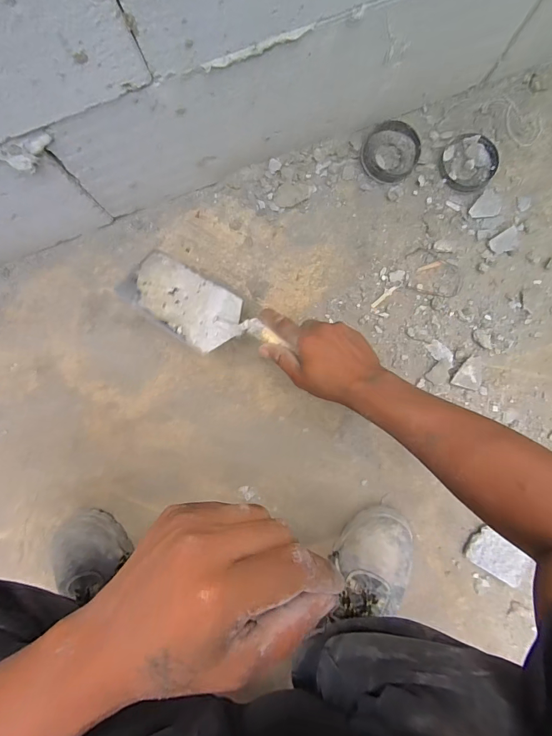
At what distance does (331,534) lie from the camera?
0.549 meters

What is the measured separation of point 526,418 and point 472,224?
0.309 meters

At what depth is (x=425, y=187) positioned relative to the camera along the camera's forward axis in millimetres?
559

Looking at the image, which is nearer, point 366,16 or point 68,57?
point 68,57

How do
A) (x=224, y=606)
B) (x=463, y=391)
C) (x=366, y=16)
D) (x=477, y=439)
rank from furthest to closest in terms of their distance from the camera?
(x=463, y=391), (x=366, y=16), (x=477, y=439), (x=224, y=606)

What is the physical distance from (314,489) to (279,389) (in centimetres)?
16.3

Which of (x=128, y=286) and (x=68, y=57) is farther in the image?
(x=128, y=286)

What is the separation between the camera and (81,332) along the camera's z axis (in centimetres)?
56.0

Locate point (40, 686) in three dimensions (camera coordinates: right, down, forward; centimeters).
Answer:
(-10.8, 14.7, 16.6)

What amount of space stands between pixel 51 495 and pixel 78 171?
47.4cm

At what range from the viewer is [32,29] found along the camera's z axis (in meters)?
0.275

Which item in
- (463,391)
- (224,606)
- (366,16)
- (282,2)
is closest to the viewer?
(224,606)

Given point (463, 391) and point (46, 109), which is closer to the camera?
point (46, 109)

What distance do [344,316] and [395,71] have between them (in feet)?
1.050

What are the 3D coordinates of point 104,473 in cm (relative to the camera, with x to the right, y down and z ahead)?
(-26.7, 16.4, 56.0)

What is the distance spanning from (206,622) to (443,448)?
227mm

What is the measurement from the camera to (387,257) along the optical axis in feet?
1.840

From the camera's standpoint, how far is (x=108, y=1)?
10.94 inches

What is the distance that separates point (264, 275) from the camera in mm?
564

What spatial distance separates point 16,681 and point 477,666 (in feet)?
0.812

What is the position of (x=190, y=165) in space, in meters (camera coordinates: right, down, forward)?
(-0.119, -0.284, 0.504)

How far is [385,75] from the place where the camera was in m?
0.466

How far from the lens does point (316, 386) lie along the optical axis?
1.221ft
